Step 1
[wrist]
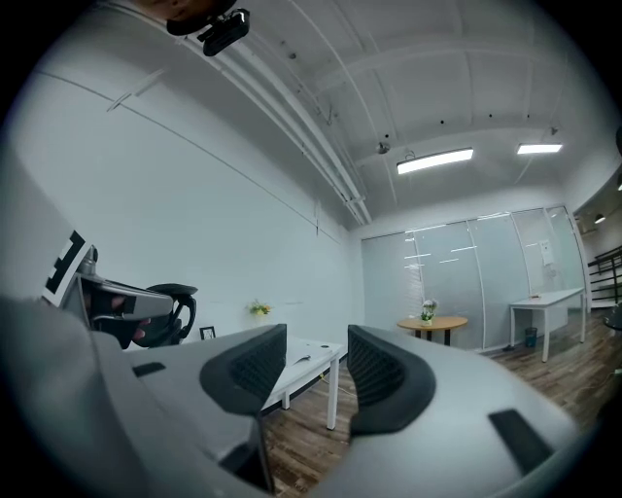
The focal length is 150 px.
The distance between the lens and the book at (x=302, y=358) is 76 centimetres.
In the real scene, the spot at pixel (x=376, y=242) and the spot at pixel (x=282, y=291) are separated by 240 centimetres, point to point.
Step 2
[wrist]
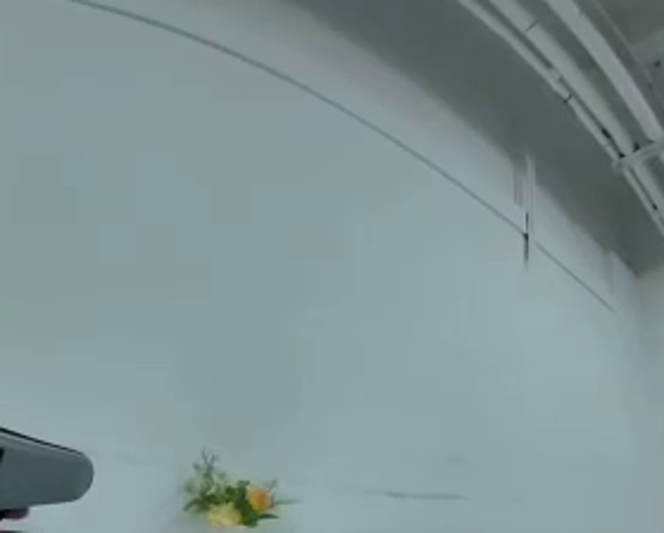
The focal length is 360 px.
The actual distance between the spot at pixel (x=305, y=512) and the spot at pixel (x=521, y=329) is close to 101 centimetres.
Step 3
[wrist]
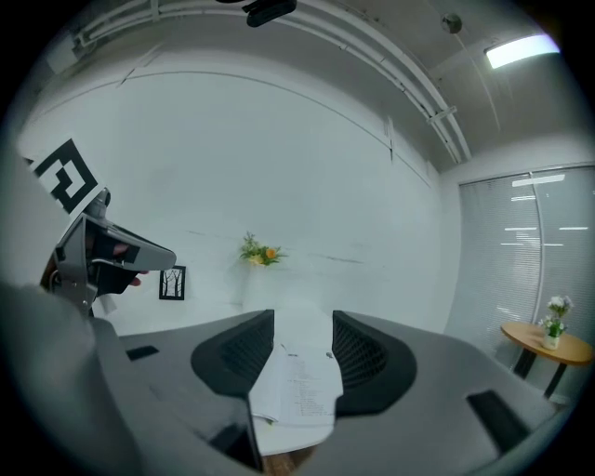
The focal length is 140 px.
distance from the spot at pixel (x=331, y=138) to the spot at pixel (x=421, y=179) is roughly 130 centimetres
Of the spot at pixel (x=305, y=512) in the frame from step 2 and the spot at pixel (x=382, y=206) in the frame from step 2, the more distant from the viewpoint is the spot at pixel (x=382, y=206) in the frame from step 2.
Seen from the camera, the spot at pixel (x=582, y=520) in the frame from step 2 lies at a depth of 99 centimetres.
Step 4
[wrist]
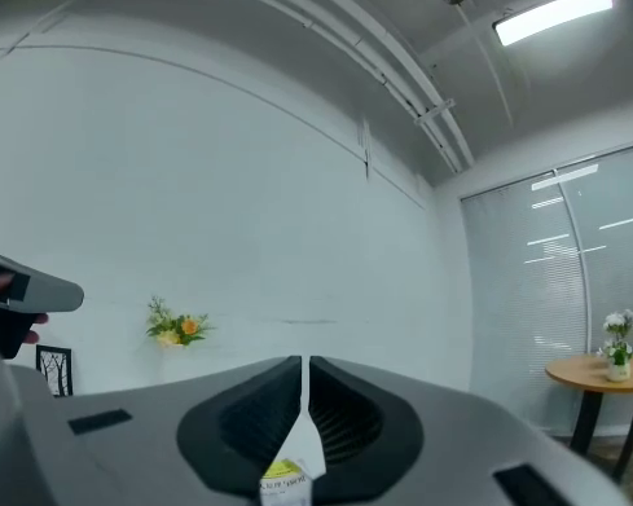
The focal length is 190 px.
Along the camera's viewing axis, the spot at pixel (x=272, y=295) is 73 centimetres out.
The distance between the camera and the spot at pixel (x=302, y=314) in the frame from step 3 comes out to 68 centimetres.
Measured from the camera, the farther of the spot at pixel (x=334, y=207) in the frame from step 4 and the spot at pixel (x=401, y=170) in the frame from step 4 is the spot at pixel (x=401, y=170) in the frame from step 4.
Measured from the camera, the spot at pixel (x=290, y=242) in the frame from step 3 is 73 centimetres away.
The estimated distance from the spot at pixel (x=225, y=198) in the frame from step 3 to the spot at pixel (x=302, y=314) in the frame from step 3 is 70 centimetres.
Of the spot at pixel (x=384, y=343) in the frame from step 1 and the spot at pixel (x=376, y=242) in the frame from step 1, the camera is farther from the spot at pixel (x=376, y=242) in the frame from step 1.
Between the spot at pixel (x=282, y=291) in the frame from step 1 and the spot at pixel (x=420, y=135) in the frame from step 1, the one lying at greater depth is the spot at pixel (x=420, y=135) in the frame from step 1.
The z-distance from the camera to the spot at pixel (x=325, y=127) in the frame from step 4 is 117 centimetres.
